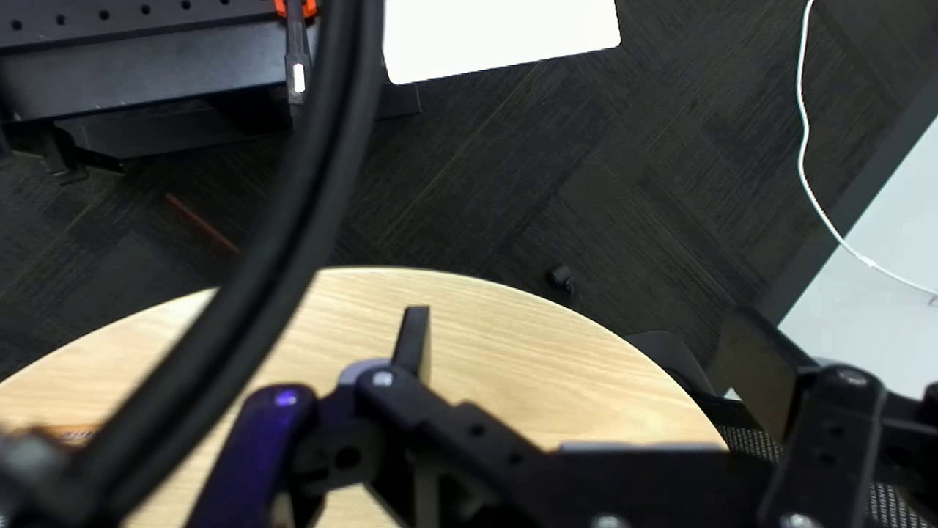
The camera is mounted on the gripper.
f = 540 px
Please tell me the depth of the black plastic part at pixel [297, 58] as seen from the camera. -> 36.6cm.
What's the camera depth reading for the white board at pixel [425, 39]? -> 42.2cm.
